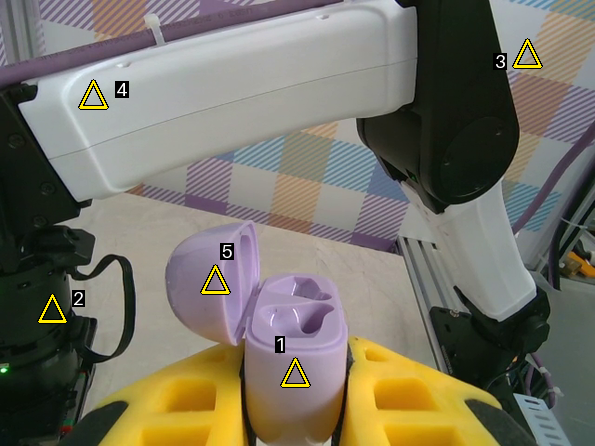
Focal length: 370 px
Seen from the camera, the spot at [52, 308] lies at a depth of 8.2 inches.
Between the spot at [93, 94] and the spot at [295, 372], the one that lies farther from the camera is the spot at [93, 94].
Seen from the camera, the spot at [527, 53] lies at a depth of 22.6 inches.
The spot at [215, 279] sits 2.7 inches from the camera.
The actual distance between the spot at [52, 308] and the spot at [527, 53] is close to 27.8 inches.
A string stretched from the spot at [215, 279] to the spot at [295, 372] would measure 0.9 inches.
